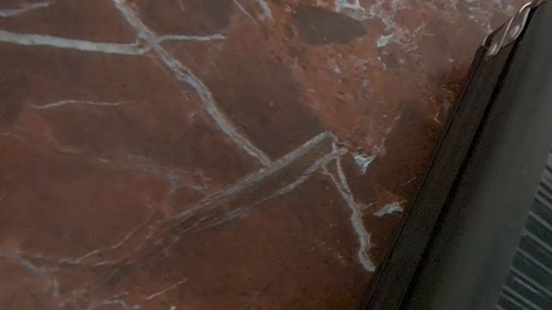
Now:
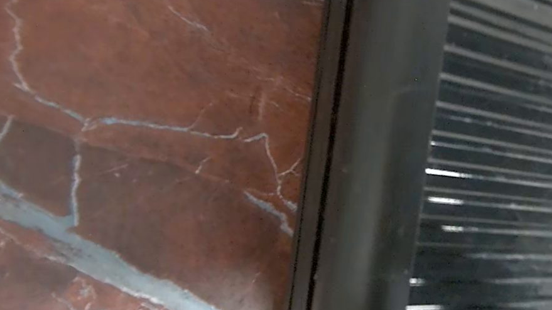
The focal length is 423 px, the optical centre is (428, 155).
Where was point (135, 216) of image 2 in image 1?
out of view
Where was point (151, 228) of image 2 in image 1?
out of view
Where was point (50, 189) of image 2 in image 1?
out of view
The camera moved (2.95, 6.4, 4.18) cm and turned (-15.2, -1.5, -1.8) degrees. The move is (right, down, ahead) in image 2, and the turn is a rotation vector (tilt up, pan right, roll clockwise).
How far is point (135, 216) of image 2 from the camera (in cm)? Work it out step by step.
Match in image 1: out of view, so can't triangulate
Depth by eye ≈ 11.4 cm
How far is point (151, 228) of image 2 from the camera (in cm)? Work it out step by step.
Match in image 1: out of view, so can't triangulate
Depth by eye ≈ 11.6 cm
